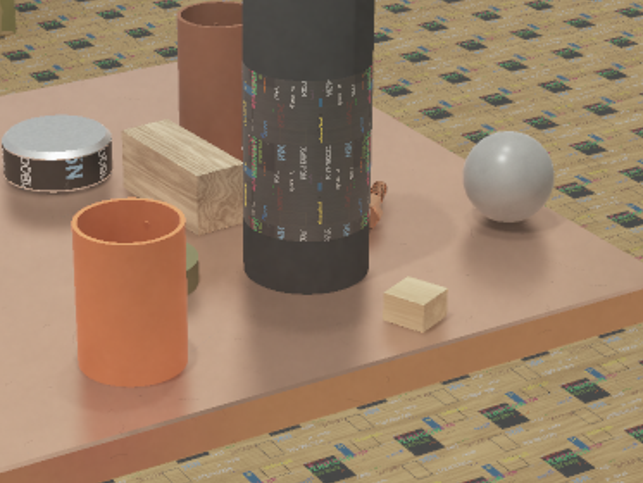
<question>Find the depth of the bottle at x=307, y=76. [meters] No need to be exact. Number only.</question>
<answer>1.3</answer>
<question>ok so point x=216, y=16 and the block at x=414, y=304, which one is further away from the camera in this shot</question>
<answer>point x=216, y=16</answer>
<question>In terms of distance to the camera, which is greater: the ball at x=507, y=176 or point x=97, y=338?</question>
<answer>ball at x=507, y=176</answer>
